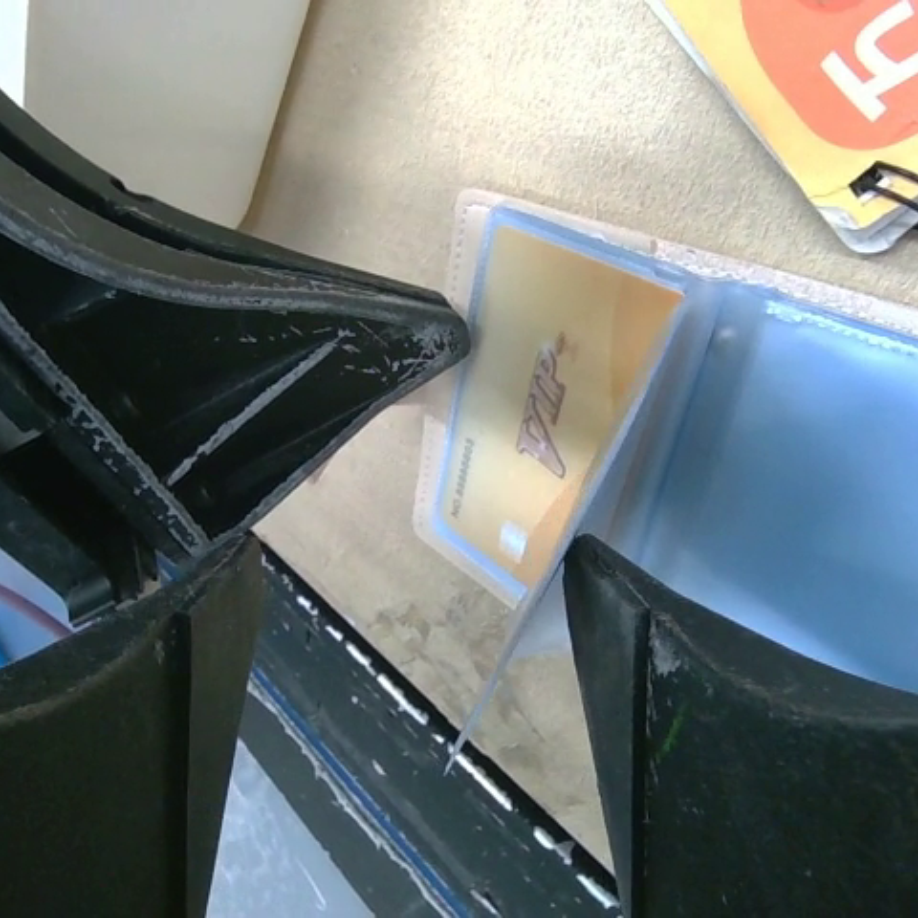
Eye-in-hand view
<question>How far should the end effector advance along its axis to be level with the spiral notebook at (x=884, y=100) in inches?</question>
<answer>1.3</answer>
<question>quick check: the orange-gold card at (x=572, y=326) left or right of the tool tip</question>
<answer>right</answer>
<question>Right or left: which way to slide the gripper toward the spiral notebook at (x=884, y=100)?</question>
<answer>right</answer>
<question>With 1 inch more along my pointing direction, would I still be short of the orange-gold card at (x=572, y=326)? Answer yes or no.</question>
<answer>yes</answer>
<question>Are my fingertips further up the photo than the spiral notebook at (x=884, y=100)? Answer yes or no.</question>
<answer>no</answer>
